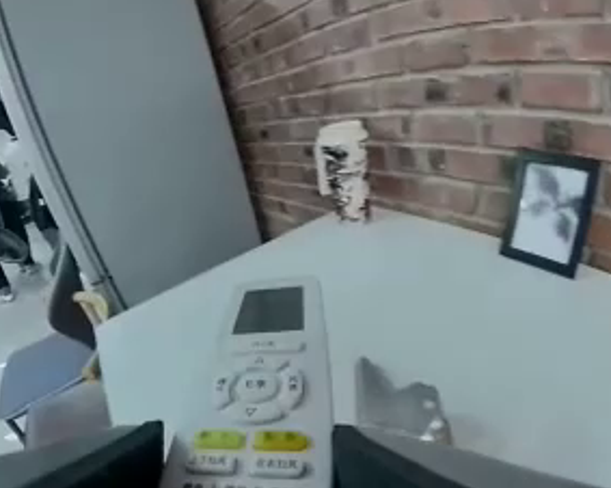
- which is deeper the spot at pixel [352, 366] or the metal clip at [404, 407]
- the spot at pixel [352, 366]
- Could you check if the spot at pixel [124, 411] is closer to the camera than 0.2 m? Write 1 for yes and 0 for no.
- 0
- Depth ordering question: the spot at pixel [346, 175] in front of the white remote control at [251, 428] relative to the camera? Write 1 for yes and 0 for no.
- 0
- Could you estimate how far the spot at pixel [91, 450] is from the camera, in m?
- 0.057 m
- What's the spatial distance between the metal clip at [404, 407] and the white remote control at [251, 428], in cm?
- 18.8 cm
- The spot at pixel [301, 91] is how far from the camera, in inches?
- 28.3 in
